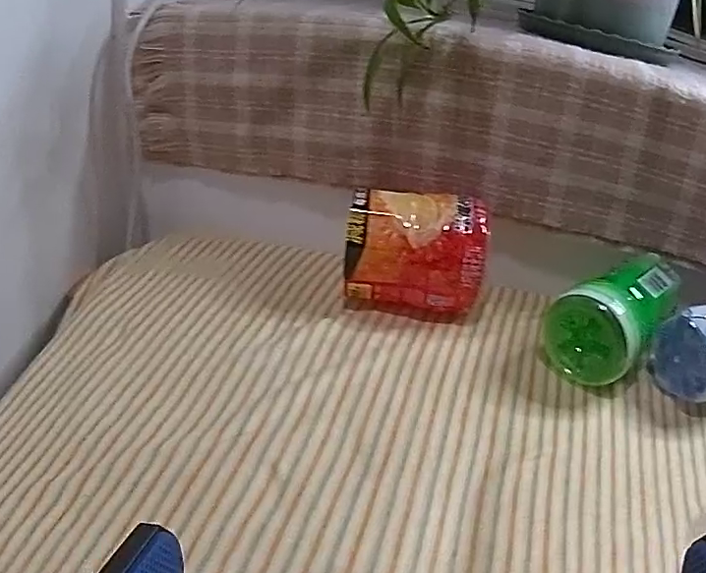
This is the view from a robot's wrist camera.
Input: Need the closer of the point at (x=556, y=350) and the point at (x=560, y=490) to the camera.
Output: point at (x=560, y=490)
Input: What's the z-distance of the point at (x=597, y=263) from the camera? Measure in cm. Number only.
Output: 44.5
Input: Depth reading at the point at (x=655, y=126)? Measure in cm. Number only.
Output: 38.3
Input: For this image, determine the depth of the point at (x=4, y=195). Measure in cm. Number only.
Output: 38.8
